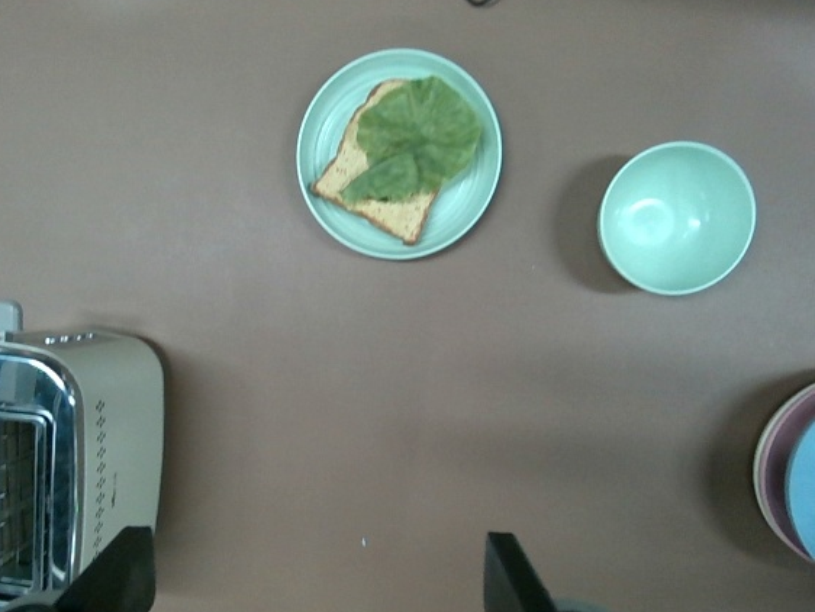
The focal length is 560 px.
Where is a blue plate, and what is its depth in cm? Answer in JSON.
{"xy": [464, 197], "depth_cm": 55.7}
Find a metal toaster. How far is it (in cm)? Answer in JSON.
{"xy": [58, 408], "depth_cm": 43.8}
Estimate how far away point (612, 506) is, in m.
0.581
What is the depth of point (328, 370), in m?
0.593
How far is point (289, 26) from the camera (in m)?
0.562
